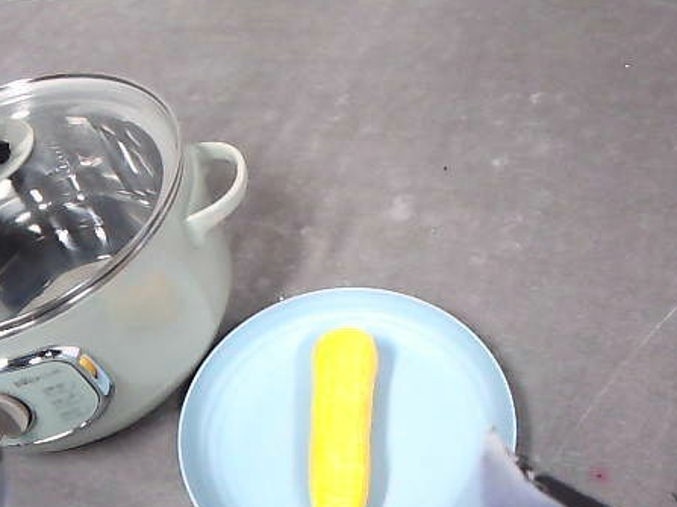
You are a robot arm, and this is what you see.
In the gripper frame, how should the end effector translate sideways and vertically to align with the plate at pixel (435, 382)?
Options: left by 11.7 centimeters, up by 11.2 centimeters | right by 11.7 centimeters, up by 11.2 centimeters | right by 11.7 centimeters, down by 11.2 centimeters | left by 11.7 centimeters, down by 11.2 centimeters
right by 11.7 centimeters, down by 11.2 centimeters
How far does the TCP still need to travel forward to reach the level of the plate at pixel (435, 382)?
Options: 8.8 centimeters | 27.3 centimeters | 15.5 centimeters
27.3 centimeters
